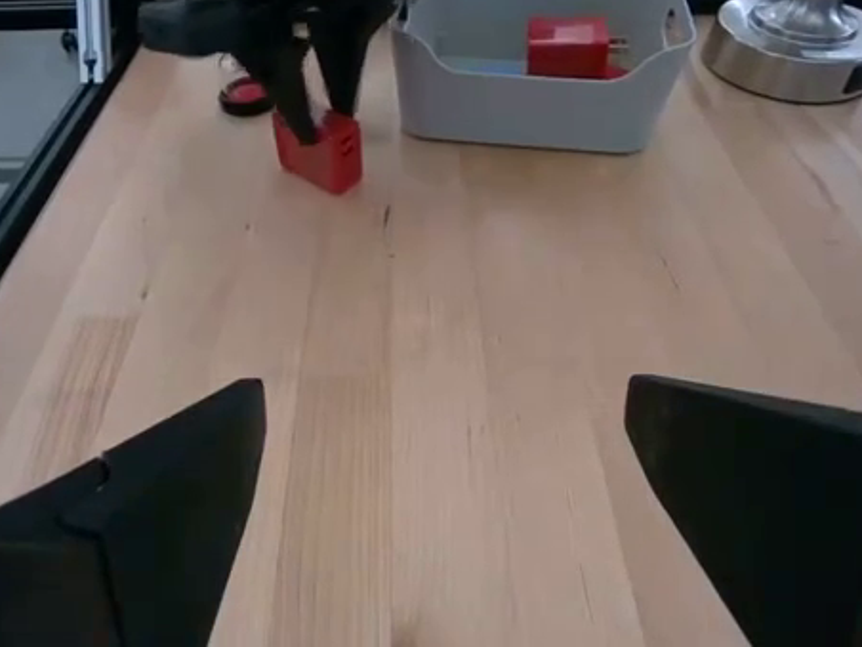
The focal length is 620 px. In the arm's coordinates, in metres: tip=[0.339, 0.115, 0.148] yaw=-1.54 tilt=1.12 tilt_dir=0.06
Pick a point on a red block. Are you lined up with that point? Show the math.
Red block: at (325, 163)
Spot straight below the gripper: below the image
Error right in the image ~ -0.064 m
Error up in the image ~ 0.279 m
Image right, in the arm's axes = (cos(yaw), sin(yaw)) = (cos(-1.54), sin(-1.54)) = (0.031, -1.000)
Image up, in the arm's axes = (-sin(yaw), cos(yaw)) = (1.000, 0.031)
Move = error right * image right + error up * image up = -0.064 * (0.031, -1.000) + 0.279 * (1.000, 0.031) = (0.277, 0.073) m
New position = tip + move = (0.339, 0.115) + (0.277, 0.073) = (0.616, 0.188) m
Length of the move = sqrt(0.277**2 + 0.073**2) = 0.286 m
Lined up (within 0.02 m)? 0.286 >= 0.02, so no
